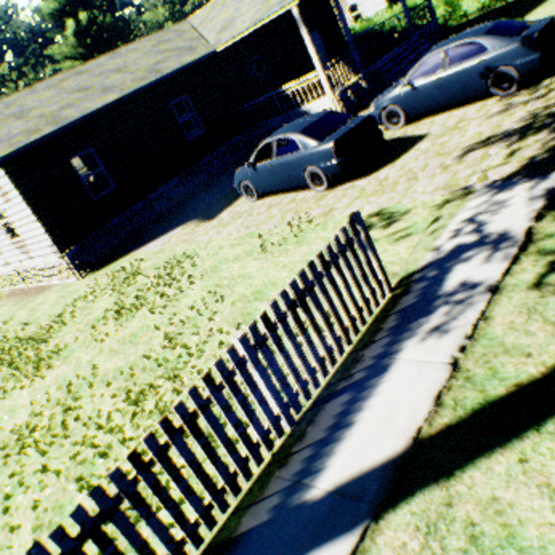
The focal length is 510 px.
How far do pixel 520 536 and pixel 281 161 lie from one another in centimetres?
1102

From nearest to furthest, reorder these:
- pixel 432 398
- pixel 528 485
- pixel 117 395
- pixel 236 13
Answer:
pixel 528 485 → pixel 432 398 → pixel 117 395 → pixel 236 13

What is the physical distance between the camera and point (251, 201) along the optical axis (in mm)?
15399

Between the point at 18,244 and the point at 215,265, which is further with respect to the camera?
the point at 18,244

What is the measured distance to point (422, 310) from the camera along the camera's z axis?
6.34 meters

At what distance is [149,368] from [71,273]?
10.0m

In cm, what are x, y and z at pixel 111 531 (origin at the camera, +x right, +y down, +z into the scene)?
(-180, 274, 540)

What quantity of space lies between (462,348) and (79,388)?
6859mm

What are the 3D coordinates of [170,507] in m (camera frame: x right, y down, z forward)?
(-0.95, 2.04, 4.47)

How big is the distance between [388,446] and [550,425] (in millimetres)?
1317

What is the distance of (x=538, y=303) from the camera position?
5495 millimetres

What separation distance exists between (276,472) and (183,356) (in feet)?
12.4

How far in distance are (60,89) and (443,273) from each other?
18235mm

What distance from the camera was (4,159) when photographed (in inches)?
563

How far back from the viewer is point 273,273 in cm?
979

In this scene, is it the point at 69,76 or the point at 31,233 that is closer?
the point at 31,233

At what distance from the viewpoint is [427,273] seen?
277 inches

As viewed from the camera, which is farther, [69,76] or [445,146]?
[69,76]

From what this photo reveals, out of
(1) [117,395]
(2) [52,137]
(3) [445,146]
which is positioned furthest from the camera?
(2) [52,137]

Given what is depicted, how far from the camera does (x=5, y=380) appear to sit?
37.1ft

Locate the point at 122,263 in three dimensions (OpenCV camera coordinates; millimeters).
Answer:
(-5023, -430, 16300)

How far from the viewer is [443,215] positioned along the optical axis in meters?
8.39

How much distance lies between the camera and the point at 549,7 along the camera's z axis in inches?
804
